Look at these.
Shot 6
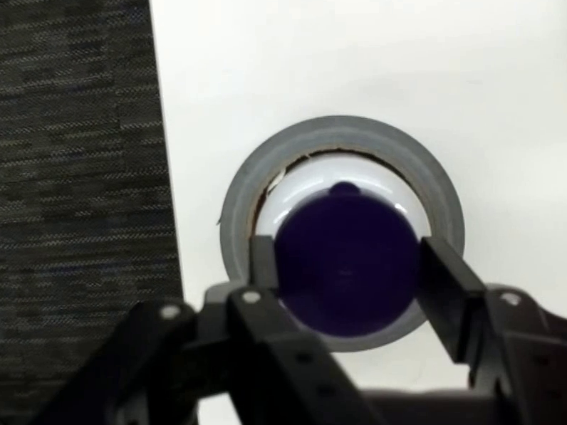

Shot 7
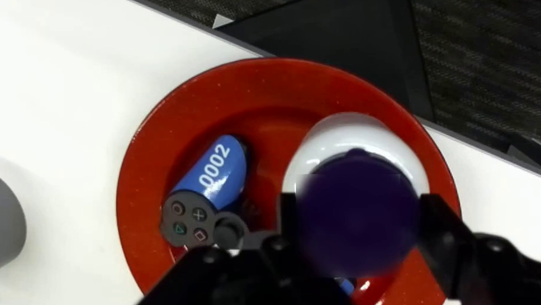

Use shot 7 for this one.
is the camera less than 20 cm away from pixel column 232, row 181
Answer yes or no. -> no
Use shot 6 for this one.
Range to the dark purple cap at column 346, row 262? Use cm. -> 16.4 cm
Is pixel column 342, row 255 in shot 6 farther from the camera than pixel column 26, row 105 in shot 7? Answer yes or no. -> no
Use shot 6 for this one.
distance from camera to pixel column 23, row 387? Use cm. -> 114.5 cm
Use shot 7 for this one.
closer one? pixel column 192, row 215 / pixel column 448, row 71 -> pixel column 192, row 215
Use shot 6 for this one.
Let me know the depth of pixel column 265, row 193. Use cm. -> 22.5 cm
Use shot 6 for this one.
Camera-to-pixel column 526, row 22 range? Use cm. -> 25.2 cm
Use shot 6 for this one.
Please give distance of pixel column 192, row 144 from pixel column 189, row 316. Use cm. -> 17.3 cm
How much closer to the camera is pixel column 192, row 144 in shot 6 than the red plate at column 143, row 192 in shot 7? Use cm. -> 6.4 cm
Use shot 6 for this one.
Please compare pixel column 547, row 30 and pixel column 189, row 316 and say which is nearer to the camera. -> pixel column 189, row 316
